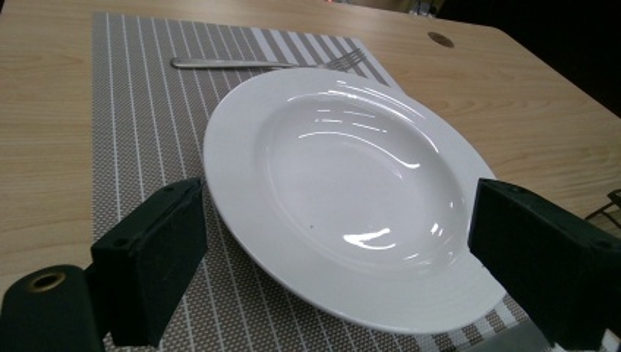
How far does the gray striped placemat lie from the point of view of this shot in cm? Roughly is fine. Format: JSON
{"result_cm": 23}
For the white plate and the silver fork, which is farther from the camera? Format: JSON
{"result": "silver fork"}
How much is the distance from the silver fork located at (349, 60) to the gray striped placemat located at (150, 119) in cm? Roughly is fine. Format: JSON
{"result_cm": 24}
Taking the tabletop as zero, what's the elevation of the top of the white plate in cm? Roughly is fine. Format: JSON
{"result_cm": 4}
